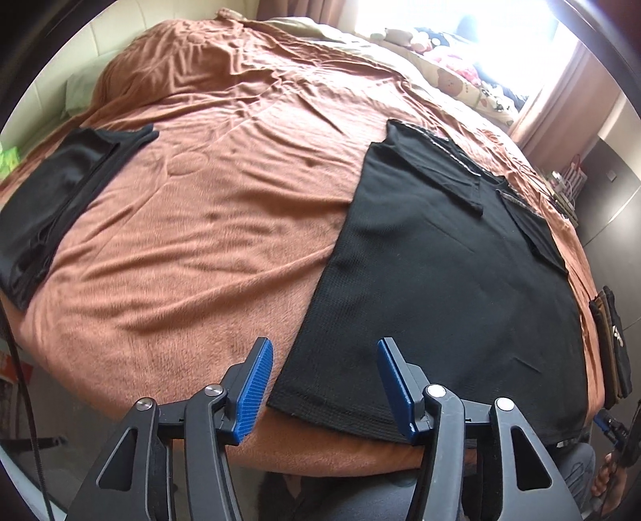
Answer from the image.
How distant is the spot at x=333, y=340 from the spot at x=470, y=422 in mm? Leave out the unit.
117
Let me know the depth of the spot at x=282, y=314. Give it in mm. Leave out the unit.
174
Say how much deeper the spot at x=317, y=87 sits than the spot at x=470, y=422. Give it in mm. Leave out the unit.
400
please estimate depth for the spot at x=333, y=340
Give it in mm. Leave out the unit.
169
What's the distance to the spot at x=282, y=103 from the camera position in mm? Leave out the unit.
399
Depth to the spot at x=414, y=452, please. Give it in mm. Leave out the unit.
143
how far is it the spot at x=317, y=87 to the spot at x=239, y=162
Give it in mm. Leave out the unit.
391
